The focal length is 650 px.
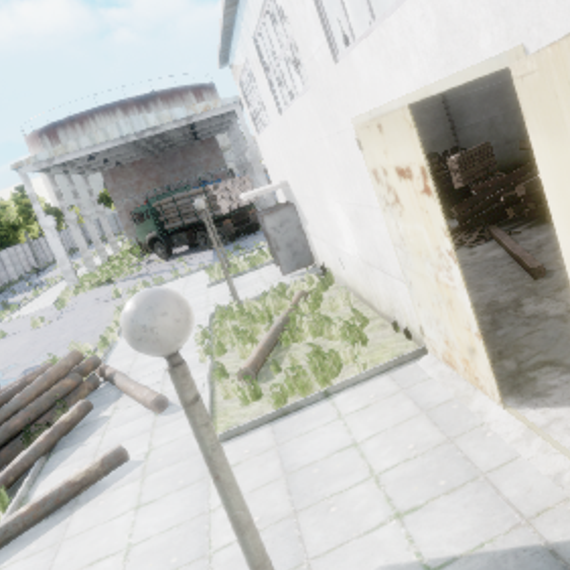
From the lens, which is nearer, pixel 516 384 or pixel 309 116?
pixel 516 384

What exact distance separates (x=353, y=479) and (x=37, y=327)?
88.3 feet

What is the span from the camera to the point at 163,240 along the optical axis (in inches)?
1689

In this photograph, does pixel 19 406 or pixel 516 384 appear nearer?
pixel 516 384

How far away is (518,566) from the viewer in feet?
17.6

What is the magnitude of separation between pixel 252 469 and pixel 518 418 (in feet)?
12.4

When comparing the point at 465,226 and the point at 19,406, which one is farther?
the point at 465,226

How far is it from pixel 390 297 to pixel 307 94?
4309 mm

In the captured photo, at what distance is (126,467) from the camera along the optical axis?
11.2m

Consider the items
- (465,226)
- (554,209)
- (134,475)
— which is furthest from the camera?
(465,226)

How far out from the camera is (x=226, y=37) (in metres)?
21.1

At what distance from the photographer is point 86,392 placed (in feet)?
53.8

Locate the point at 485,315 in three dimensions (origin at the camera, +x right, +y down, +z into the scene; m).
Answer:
(3.62, 0.54, 11.16)

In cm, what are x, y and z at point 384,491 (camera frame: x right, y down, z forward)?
(117, 231, 736)

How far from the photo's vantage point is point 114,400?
15426 millimetres

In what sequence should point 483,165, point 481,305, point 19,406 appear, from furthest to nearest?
point 483,165 → point 19,406 → point 481,305

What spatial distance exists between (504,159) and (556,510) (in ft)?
80.3

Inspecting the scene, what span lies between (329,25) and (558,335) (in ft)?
18.9

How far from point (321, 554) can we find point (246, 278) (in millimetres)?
18669

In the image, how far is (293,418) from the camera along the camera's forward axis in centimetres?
1042

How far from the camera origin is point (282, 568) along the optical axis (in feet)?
22.4

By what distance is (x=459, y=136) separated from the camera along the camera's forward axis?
27434mm

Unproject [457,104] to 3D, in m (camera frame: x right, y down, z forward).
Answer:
(7.64, -7.96, 27.20)
